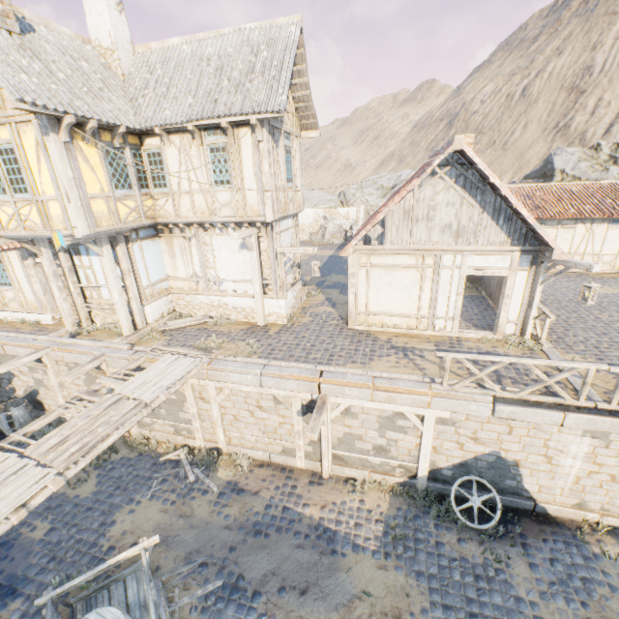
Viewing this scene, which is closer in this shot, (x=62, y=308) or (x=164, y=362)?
(x=164, y=362)

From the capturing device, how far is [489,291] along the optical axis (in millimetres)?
13477

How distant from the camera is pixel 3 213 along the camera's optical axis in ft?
30.4

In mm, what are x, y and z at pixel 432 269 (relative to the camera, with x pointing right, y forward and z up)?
(4034, 10125, 1313)

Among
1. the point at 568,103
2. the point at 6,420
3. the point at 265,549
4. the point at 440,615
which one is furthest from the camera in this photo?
the point at 568,103

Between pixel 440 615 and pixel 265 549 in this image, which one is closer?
pixel 440 615

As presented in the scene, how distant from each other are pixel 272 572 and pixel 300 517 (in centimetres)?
140

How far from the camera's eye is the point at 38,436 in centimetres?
1138

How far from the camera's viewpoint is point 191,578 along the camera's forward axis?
7.18 m

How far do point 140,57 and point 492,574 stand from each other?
1881 cm

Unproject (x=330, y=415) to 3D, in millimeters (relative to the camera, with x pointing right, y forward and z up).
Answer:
(592, 8805, -3013)

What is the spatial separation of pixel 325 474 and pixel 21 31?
49.6 feet

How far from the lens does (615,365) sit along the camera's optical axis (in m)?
8.73

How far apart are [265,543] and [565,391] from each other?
848cm

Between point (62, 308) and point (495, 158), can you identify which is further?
point (495, 158)

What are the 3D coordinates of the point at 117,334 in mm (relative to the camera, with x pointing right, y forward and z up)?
(-7468, 12039, -959)

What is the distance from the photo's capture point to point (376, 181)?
31.7 metres

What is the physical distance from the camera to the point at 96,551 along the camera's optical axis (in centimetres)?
781

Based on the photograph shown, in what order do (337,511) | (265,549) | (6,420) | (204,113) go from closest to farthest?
(265,549) < (337,511) < (204,113) < (6,420)

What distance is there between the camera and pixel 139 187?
421 inches

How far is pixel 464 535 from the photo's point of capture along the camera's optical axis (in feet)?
25.6

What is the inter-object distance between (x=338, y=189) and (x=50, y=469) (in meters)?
79.4

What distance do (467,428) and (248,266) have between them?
29.3ft
